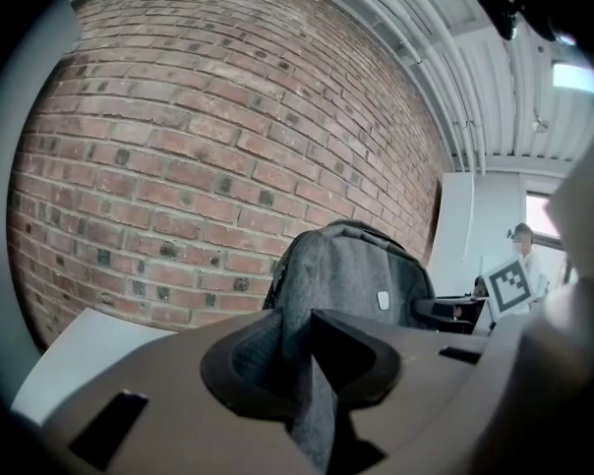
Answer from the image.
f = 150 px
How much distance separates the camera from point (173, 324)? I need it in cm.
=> Roughly 29.9 cm.
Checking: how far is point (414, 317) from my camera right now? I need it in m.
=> Roughly 0.173 m.
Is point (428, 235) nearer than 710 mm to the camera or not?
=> No.
